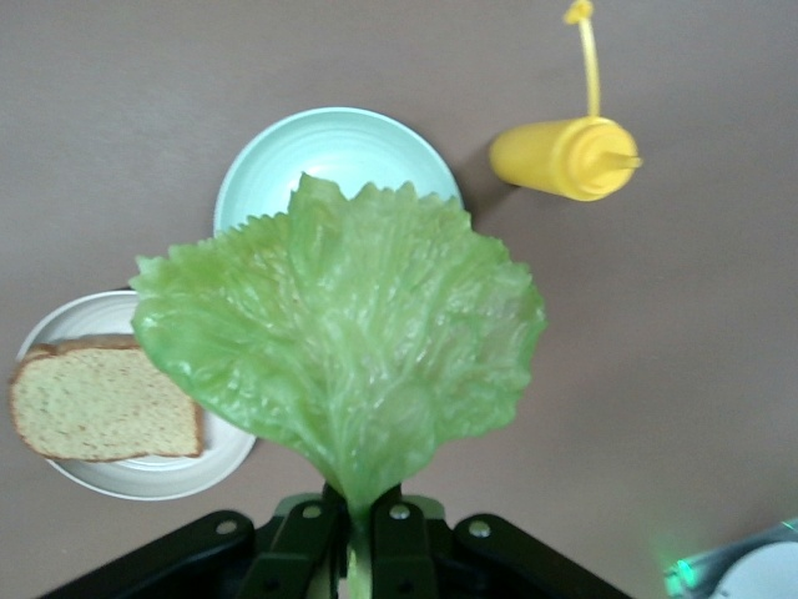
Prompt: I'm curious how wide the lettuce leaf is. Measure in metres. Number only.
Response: 0.087

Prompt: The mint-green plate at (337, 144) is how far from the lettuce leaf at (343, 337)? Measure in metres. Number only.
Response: 0.294

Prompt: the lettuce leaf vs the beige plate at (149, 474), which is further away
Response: beige plate

